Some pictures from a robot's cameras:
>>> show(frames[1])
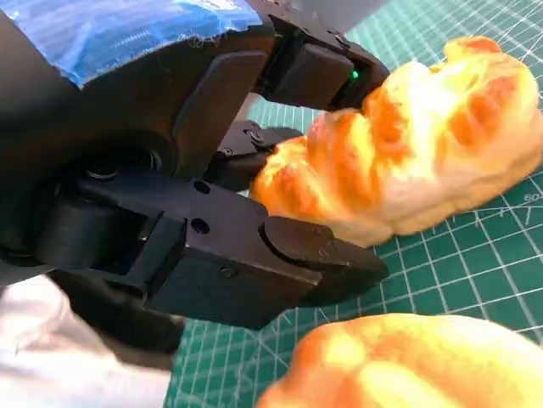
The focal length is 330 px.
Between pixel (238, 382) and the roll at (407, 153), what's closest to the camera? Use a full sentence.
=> Pixel (238, 382) and the roll at (407, 153) differ in depth, and the closer of them is the roll at (407, 153).
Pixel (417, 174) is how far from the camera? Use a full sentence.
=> The depth of pixel (417, 174) is 102mm.
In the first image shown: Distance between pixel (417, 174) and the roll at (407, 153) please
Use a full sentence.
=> In the real scene, pixel (417, 174) and the roll at (407, 153) are separated by 7mm, point to point.
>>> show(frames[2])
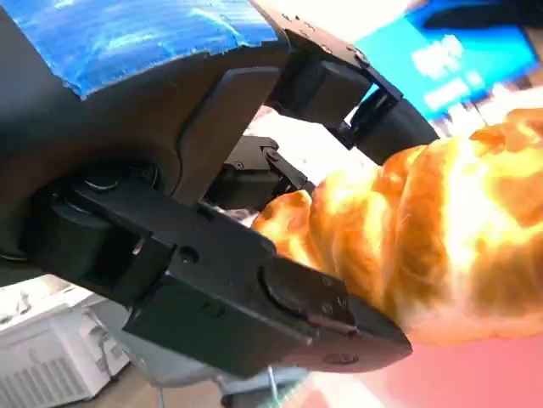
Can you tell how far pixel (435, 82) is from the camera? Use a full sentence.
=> The distance from the camera to pixel (435, 82) is 941mm.
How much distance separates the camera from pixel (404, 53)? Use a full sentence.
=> As far as I can tell, pixel (404, 53) is 952mm from the camera.
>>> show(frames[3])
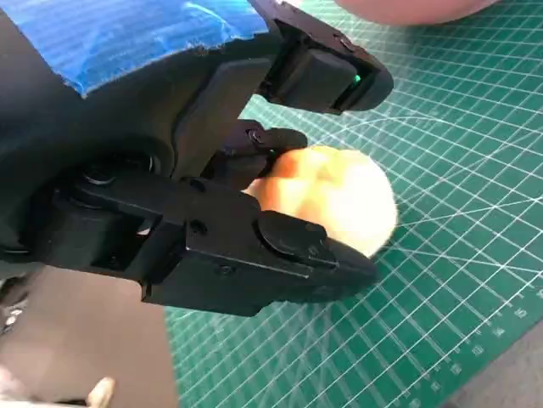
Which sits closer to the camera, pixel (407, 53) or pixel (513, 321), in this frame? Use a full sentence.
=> Looking at pixel (407, 53) and pixel (513, 321), what sits nearer the lens is pixel (513, 321).
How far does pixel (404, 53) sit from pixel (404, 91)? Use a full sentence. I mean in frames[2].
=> The actual distance between pixel (404, 91) and pixel (404, 53) is close to 111mm.
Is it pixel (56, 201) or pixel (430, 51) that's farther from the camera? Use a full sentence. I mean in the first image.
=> Seen from the camera, of pixel (56, 201) and pixel (430, 51) the further one is pixel (430, 51).
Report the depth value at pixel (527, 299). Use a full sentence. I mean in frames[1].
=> Looking through the camera, pixel (527, 299) is about 86mm away.
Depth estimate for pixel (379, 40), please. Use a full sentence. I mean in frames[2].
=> The camera sees pixel (379, 40) at a depth of 965mm.
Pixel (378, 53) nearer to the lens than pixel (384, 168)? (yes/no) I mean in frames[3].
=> no
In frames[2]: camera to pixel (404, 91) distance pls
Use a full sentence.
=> Measured from the camera, pixel (404, 91) is 952mm away.
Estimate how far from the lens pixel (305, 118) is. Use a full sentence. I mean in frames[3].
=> The depth at pixel (305, 118) is 265mm.
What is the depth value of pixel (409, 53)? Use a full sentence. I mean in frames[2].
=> The range from the camera to pixel (409, 53) is 950mm.
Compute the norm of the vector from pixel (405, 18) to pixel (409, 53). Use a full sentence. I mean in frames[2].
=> The direct distance between pixel (405, 18) and pixel (409, 53) works out to 106mm.
